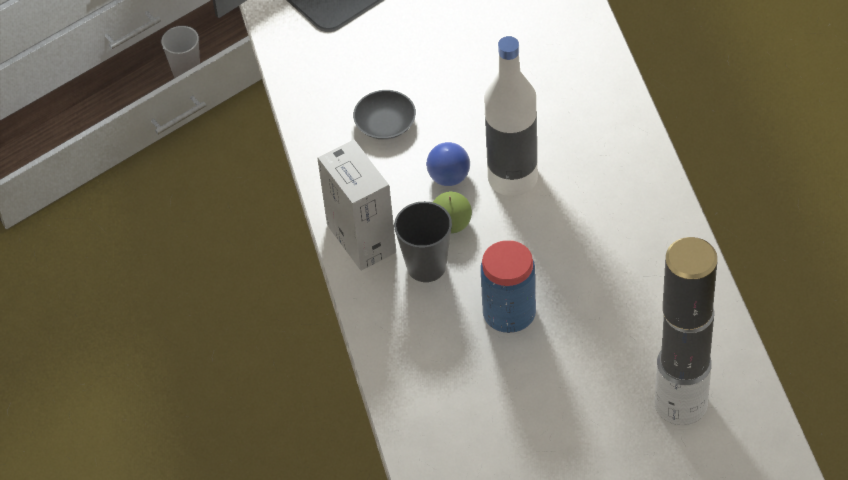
From where the picture was taken, the can at (689, 283) is about nine feet away.
Seen from the camera, the spot at pixel (506, 123) lies at a depth of ten feet.
Looking through the camera, the spot at pixel (328, 179) is about ten feet away.
The distance from the camera to the spot at pixel (45, 473) is thirteen feet.
